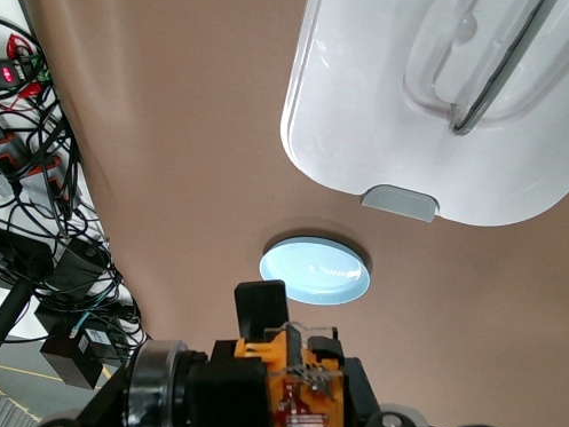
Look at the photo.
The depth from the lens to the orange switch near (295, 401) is 0.13 meters.
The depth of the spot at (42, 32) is 0.50 meters.
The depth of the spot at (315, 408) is 0.13 meters.
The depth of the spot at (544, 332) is 0.79 meters.
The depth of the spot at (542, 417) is 1.07 meters.
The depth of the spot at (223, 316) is 0.95 meters.
